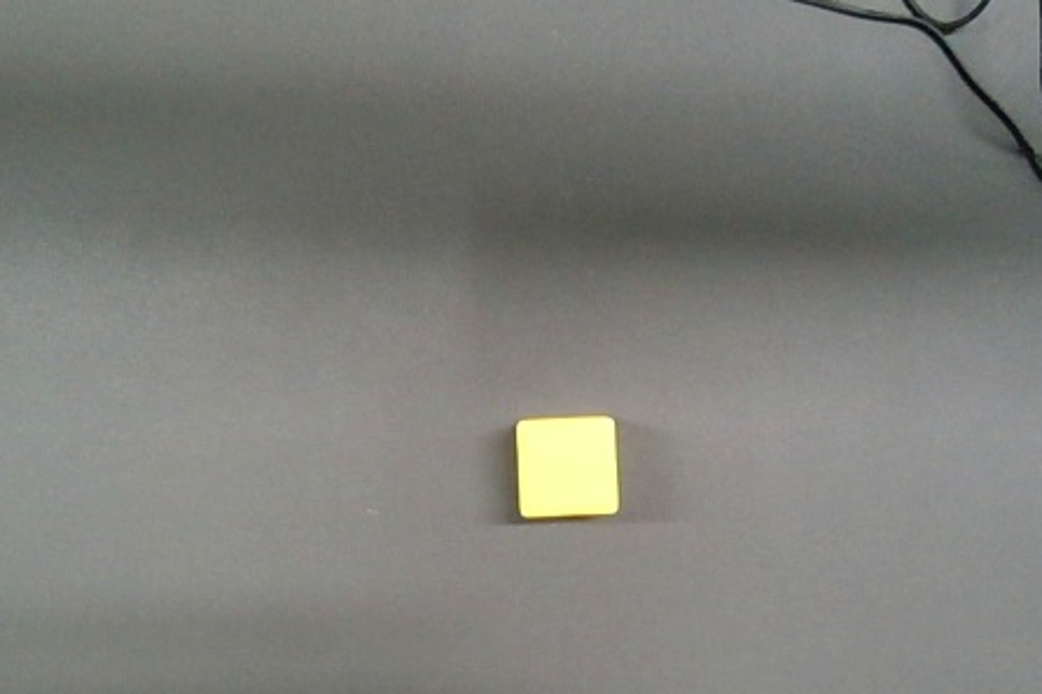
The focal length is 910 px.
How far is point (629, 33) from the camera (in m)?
0.499
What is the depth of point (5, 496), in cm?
52.2
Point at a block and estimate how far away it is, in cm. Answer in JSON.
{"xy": [566, 470], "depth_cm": 46.4}
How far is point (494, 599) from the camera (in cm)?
52.1
